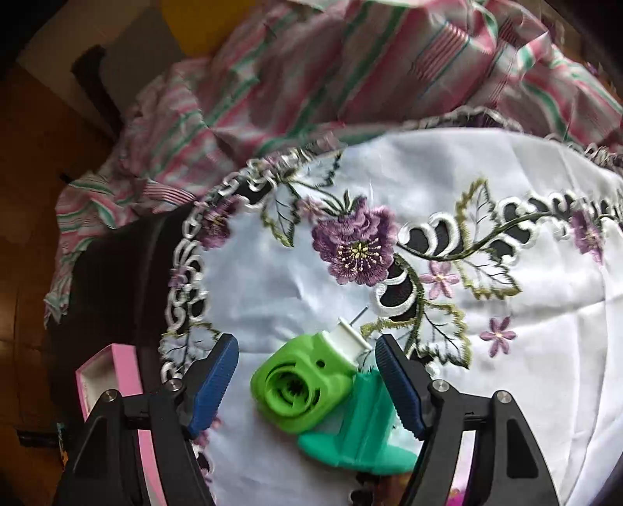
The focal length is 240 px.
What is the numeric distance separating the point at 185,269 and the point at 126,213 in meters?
0.34

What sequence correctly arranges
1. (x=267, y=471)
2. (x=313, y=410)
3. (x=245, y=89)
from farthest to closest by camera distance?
(x=245, y=89) > (x=267, y=471) > (x=313, y=410)

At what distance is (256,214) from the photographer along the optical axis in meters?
0.20

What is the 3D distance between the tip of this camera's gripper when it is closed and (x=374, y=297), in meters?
0.06

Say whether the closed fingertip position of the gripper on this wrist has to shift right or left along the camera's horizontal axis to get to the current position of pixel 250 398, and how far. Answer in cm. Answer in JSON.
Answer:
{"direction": "left", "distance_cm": 4.4}

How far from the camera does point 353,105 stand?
0.816 ft

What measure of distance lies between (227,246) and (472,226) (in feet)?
0.67

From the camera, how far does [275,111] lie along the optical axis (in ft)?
1.00

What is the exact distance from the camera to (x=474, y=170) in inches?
5.81

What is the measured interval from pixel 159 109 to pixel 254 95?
209 millimetres

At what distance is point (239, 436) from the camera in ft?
0.50

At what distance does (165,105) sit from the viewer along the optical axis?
0.32 metres

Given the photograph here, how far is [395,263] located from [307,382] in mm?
96

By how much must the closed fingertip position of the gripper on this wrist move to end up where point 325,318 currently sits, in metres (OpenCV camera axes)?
(0.012, -0.005, 0.032)

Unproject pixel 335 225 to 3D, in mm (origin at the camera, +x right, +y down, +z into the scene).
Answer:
(22, -35, 177)

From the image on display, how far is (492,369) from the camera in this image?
0.374 ft

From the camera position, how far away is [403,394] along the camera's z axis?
7.6cm

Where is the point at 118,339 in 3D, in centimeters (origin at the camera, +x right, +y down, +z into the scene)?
(-25.6, 9.2, 24.2)

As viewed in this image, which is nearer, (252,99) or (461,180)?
(461,180)

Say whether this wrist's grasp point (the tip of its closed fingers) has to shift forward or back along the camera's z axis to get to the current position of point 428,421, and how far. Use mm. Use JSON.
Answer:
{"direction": "back", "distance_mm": 70}

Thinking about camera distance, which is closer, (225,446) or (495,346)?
(495,346)

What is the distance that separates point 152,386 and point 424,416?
0.25m

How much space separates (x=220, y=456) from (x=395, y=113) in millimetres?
398

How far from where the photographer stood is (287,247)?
0.18 m

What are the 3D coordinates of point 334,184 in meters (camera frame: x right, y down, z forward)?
(0.023, -0.072, 0.186)

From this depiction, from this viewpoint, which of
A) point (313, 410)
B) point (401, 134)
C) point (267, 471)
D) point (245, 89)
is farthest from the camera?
point (245, 89)
